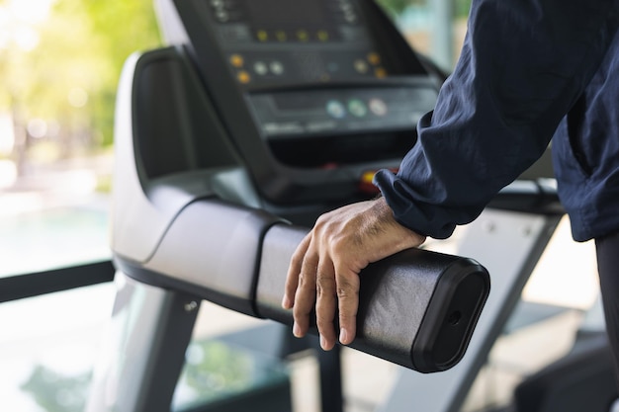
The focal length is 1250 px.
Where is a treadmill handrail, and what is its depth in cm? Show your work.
Pixel: (257, 269)
Edges: (115, 257), (477, 319)
Apparent size = √((477 − 115)² + (319 − 257)²) = 367 px
Physical size ≈ 38.5 cm
Distance = focal length × physical size / apparent size = 1250 × 38.5 / 367 = 131.1 cm
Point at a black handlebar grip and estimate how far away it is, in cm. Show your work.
Pixel: (393, 301)
Edges: (260, 270), (476, 321)
Apparent size = √((476 − 260)² + (321 − 270)²) = 222 px
Physical size ≈ 20.7 cm
Distance = focal length × physical size / apparent size = 1250 × 20.7 / 222 = 116.6 cm
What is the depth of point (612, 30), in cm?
119.0
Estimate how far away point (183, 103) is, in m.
1.751
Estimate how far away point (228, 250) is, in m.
1.412
